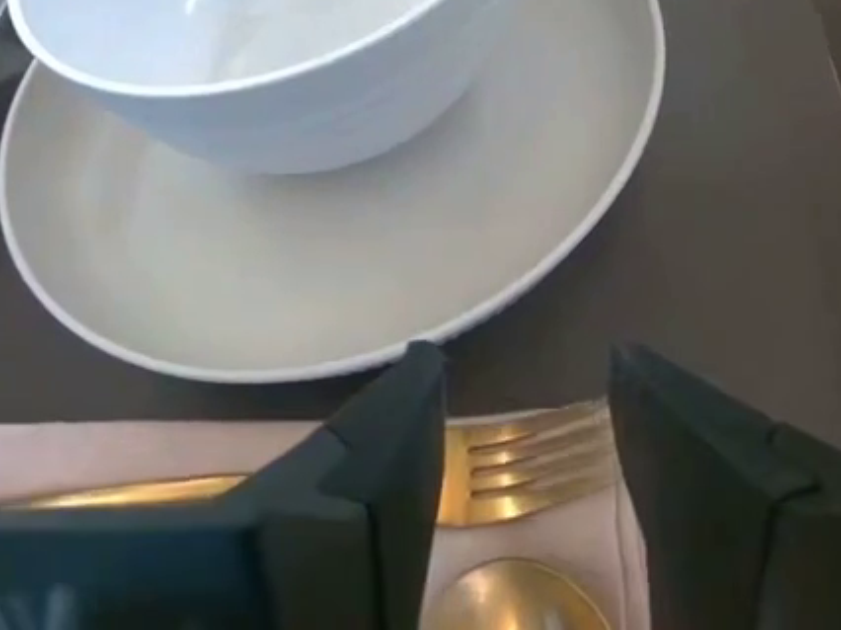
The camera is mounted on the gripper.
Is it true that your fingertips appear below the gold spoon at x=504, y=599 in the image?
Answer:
No.
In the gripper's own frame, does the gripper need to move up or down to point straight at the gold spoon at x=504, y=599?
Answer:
It's down in the gripper's frame.
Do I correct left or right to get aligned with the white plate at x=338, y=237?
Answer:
Going by the photo, left.
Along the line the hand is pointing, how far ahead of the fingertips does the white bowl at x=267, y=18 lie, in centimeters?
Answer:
The white bowl at x=267, y=18: 15.2cm.
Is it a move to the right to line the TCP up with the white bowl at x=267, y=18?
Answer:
No.
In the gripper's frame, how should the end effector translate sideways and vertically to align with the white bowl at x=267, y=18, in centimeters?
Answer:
Shift 8.5cm left and 6.2cm up.
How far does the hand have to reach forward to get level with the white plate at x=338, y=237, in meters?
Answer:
0.104m along the approach axis.
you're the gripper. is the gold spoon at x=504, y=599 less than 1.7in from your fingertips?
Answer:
No.
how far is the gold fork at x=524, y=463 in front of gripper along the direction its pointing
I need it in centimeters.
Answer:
Looks like 3.8cm.
